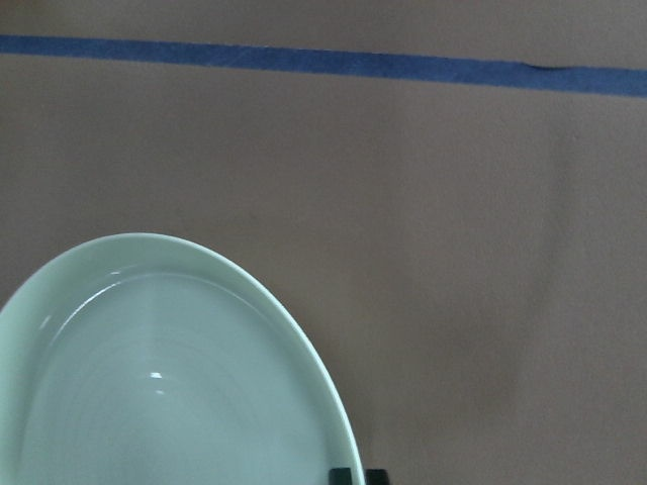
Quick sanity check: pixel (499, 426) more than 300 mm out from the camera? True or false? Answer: False.
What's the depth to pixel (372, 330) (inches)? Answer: About 7.1 in.
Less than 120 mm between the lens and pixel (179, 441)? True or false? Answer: False.
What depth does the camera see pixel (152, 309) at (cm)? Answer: About 20.4 cm.
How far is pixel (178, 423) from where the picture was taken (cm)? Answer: About 19.7 cm.
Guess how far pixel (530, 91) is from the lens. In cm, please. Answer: About 17.2 cm.
